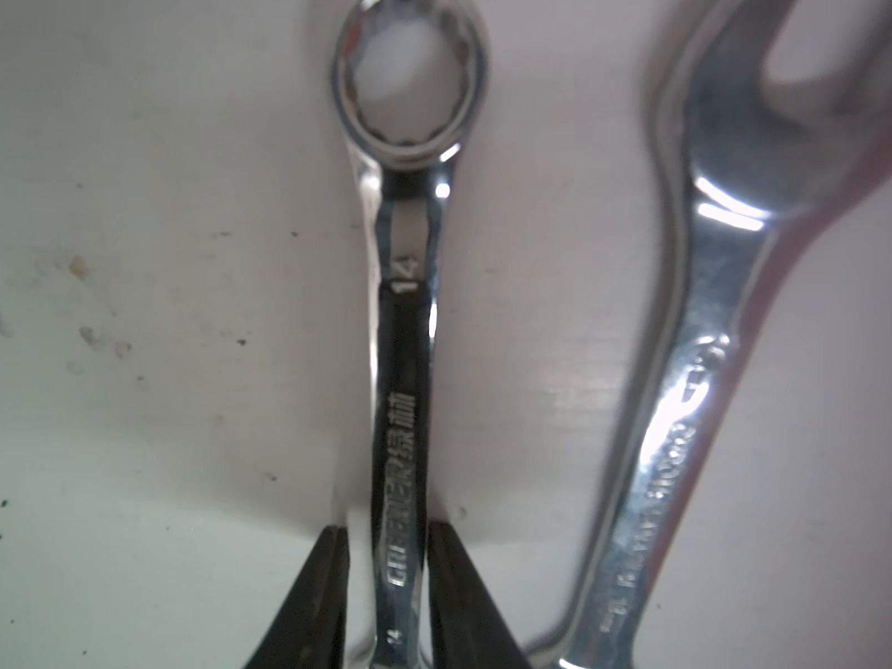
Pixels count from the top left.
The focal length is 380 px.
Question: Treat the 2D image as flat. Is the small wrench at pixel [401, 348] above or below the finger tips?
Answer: Above.

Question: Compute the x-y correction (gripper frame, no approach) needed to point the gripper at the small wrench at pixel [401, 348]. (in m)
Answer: Right: 0.002 metres; up: 0.053 metres.

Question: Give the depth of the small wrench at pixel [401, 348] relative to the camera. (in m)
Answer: 0.070 metres.

